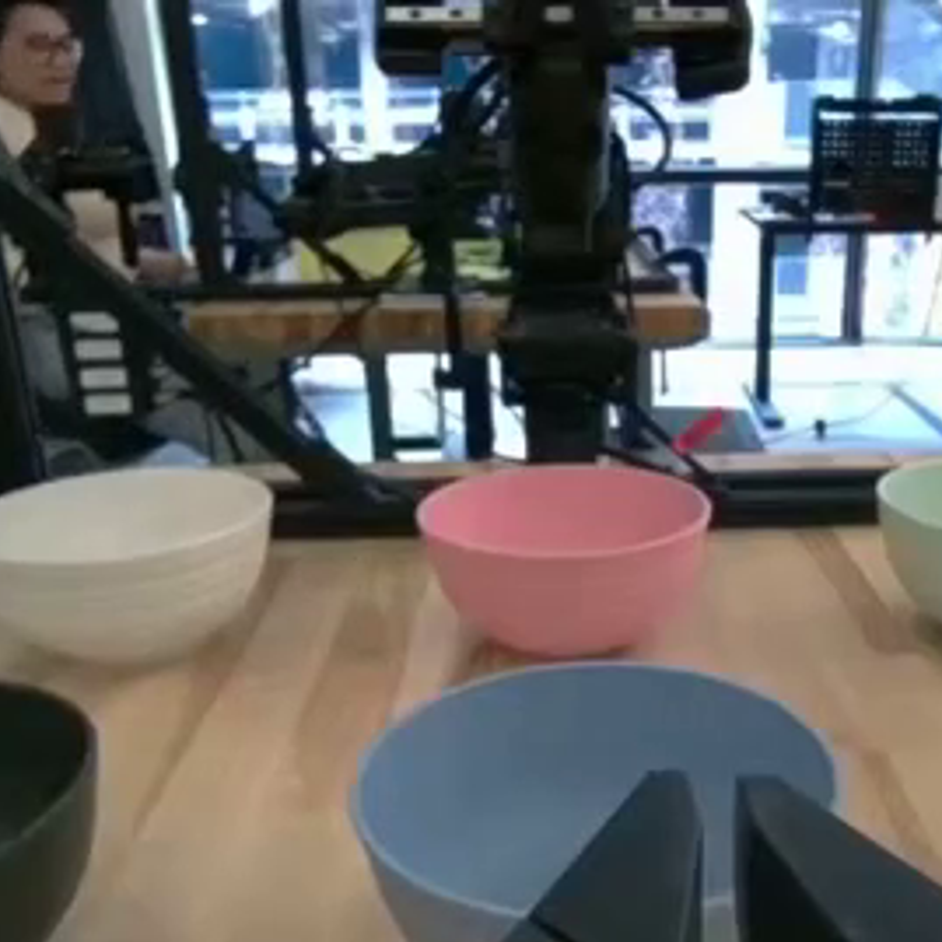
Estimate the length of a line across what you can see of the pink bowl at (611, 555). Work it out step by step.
Physical size ≈ 13.0 cm
Edges: (432, 562), (698, 562)
Size in the image = 698 − 432 = 266 px
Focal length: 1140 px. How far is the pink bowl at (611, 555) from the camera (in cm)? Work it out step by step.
Depth = focal length × physical size ÷ size in the image = 1140 × 13.0 ÷ 266 = 55.7 cm
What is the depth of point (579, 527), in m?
0.650
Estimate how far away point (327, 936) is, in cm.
38.4
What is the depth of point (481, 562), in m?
0.536
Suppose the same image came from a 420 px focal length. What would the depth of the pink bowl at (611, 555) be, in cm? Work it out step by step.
Depth = focal length × physical size ÷ size in the image = 420 × 13.0 ÷ 266 = 20.5 cm
